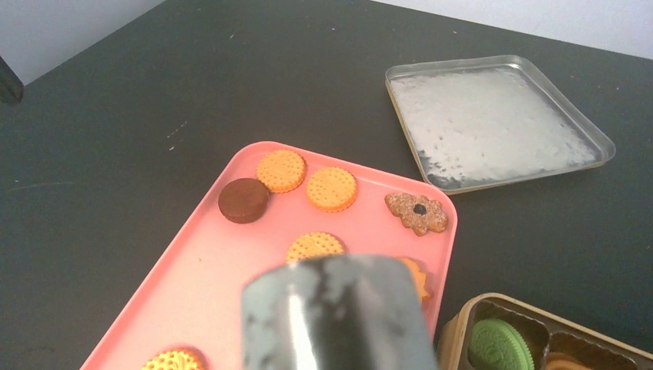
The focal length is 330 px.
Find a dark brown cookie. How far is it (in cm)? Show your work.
Location: (243, 198)
Opposite edges: (218, 200), (268, 200)
Apparent size = 268 - 218 = 50 px
Physical size ≈ 4.6 cm
Depth = focal length × physical size / apparent size = 330 × 4.6 / 50 = 30.4 cm
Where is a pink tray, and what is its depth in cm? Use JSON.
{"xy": [180, 312], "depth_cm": 25.7}
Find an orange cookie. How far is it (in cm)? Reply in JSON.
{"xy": [282, 165], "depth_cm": 32.6}
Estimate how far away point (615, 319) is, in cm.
23.8
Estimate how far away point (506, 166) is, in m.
0.32
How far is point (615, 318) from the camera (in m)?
0.24
